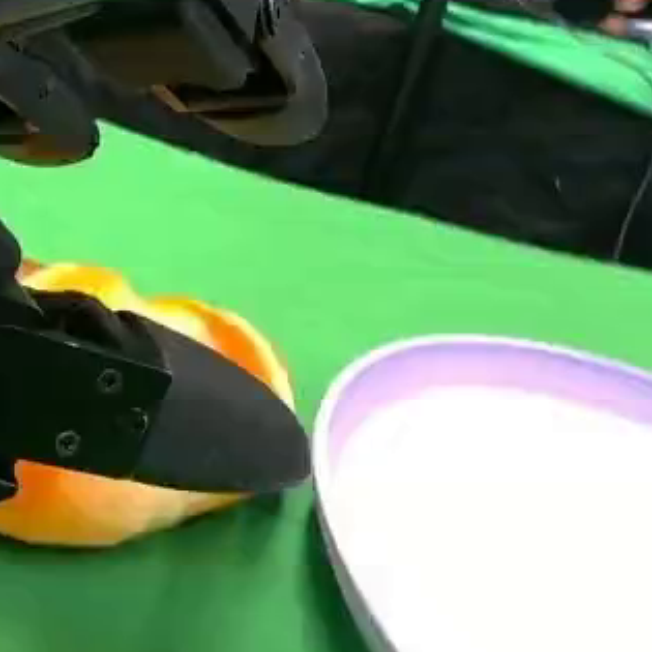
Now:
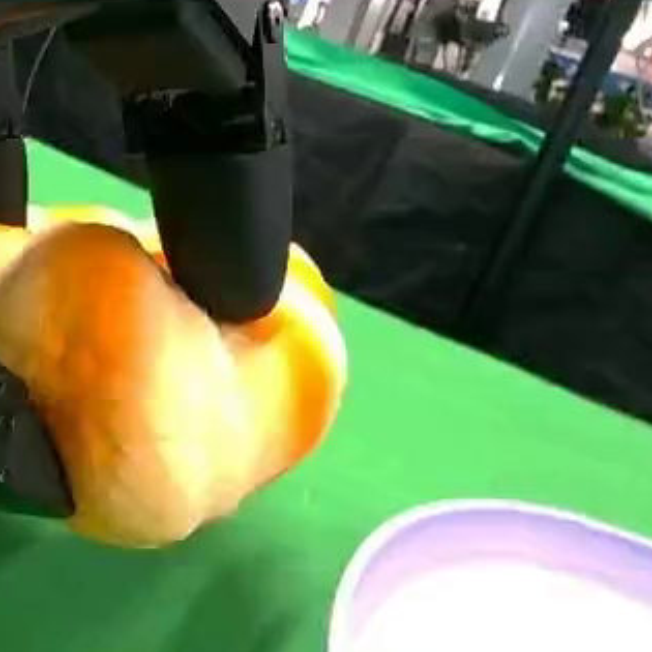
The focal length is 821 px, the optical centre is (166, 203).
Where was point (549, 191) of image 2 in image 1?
[432, 49]
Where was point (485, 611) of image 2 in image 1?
[431, 429]
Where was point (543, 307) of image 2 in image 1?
[437, 157]
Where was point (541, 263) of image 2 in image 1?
[431, 117]
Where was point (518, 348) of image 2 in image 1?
[419, 198]
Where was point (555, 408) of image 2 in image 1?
[462, 249]
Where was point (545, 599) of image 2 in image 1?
[477, 410]
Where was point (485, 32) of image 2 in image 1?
out of view
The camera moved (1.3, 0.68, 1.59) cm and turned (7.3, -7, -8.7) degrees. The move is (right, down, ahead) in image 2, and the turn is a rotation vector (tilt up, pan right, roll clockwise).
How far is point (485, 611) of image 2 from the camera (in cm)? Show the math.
Same point in image 1: (431, 429)
Lens distortion: too large to triangulate
Depth ≈ 19.6 cm
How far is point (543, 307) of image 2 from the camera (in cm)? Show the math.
Same point in image 1: (437, 157)
Lens distortion: small
Without the rotation = (437, 157) rotated by (-7.3, 7, 8.7) degrees = (551, 314)
Shift in x = 551 − 543 = 8 px, too small to triangulate
Depth ≈ 74.8 cm
